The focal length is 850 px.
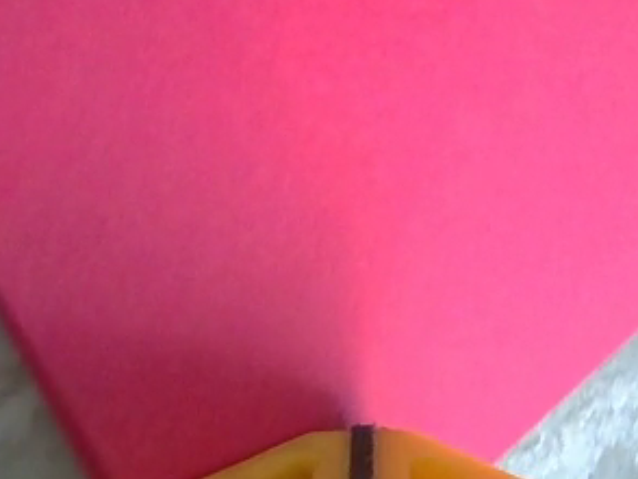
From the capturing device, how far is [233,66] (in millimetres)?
75

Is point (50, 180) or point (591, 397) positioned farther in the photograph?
point (591, 397)

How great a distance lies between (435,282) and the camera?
96 millimetres

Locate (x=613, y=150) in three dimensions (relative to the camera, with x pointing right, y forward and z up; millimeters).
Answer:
(39, 110, 12)

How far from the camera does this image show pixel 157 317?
77mm

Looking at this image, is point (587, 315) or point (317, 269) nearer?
point (317, 269)

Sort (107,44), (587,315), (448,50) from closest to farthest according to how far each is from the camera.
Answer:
1. (107,44)
2. (448,50)
3. (587,315)

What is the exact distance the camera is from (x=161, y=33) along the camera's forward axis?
70 mm

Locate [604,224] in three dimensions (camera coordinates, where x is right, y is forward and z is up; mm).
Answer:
(38, 112, 2)

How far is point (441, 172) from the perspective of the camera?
0.305 ft

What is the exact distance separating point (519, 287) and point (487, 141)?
20 millimetres

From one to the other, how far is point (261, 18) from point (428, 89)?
0.072 ft

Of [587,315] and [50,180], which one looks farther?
[587,315]

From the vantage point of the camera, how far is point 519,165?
10.0cm

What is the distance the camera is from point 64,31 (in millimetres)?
66

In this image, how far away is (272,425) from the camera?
8.8 centimetres

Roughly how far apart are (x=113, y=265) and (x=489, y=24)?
0.05 meters

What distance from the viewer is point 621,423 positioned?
129 millimetres

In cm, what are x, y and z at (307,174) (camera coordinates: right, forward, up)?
(-0.1, 8.3, 0.6)

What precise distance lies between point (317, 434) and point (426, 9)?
0.149 feet

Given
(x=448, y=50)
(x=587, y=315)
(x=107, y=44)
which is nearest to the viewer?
(x=107, y=44)
